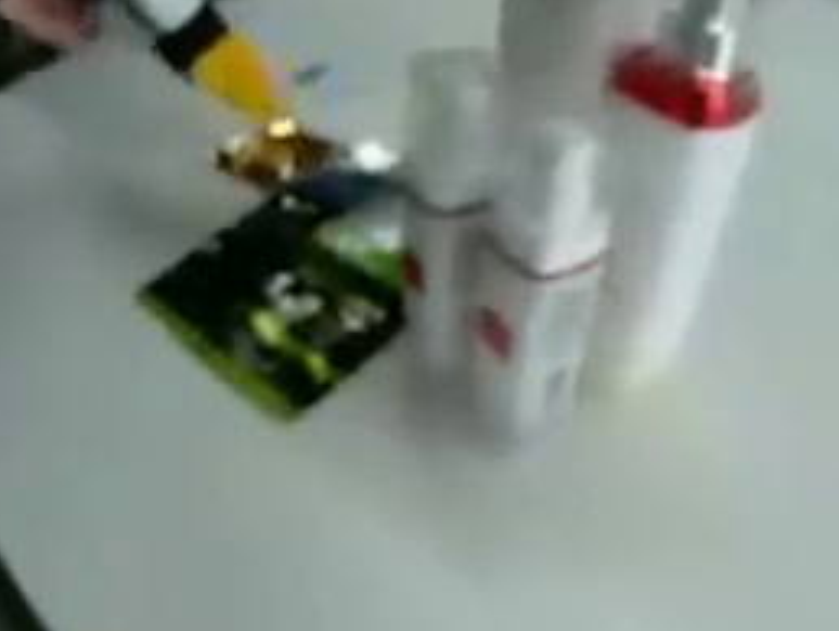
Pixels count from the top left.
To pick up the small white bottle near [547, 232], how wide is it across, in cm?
Just about 3.5 cm.
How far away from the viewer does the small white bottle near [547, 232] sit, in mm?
Looks like 179 mm.
